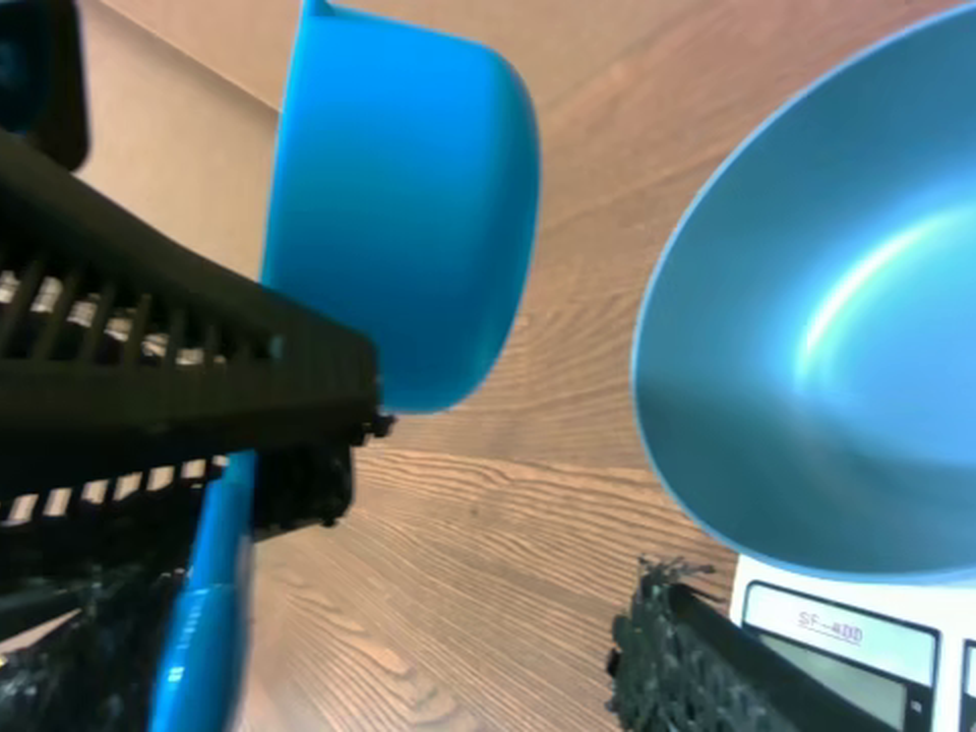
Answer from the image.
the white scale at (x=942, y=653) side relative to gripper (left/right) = right
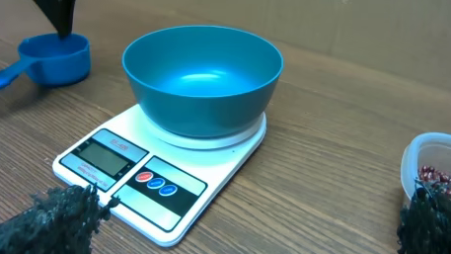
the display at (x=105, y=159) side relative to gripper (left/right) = left
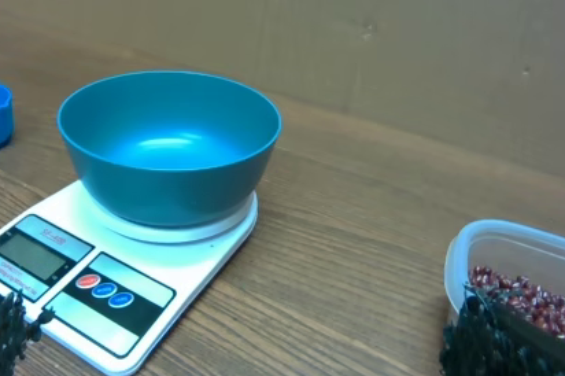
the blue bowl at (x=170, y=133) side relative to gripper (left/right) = left
